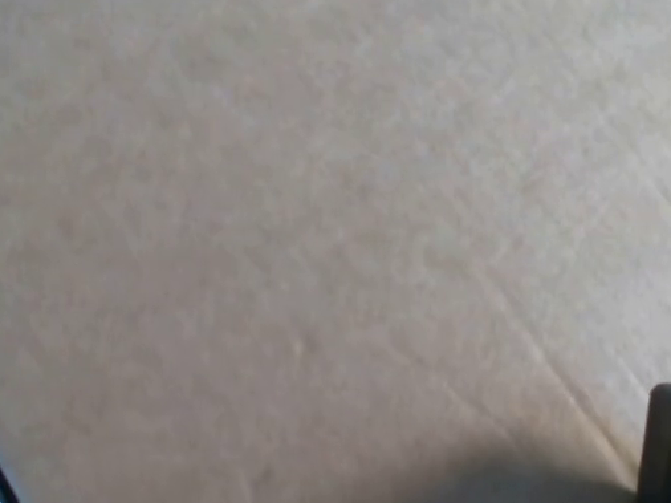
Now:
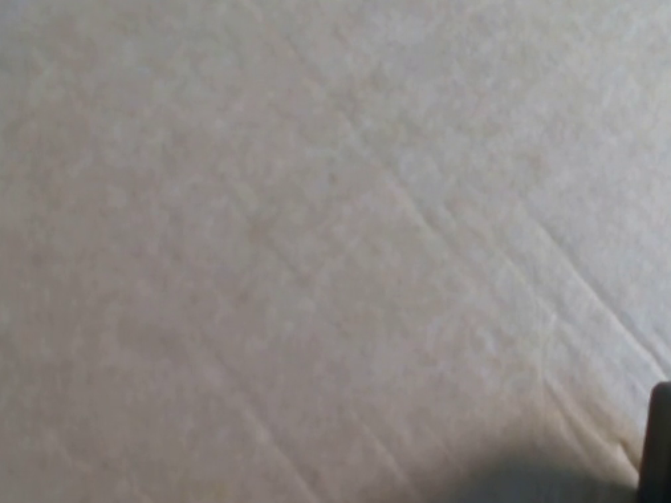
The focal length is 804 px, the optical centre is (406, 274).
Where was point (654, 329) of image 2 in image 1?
out of view
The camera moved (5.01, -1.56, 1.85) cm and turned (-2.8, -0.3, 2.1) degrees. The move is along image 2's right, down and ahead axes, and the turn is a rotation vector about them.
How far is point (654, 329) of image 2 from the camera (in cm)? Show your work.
Same point in image 1: out of view, so can't triangulate
Depth by eye ≈ 13.0 cm
